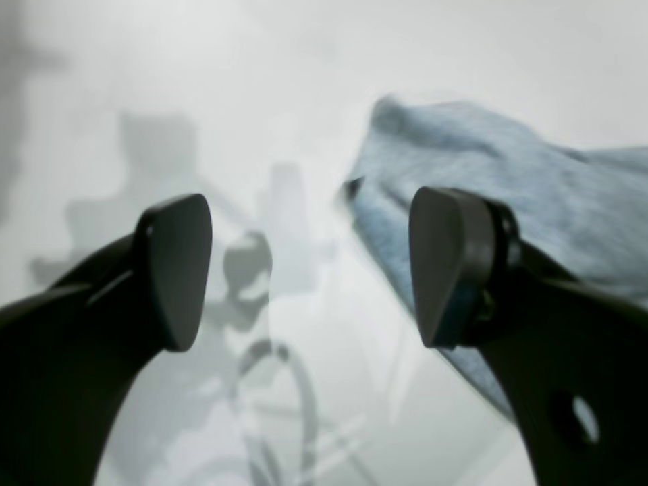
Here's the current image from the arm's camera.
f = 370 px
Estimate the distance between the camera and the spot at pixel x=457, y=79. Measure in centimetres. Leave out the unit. 29.5
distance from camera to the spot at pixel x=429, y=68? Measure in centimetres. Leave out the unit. 29.0
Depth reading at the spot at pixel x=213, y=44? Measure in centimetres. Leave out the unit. 25.9
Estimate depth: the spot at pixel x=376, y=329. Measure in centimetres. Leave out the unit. 26.4
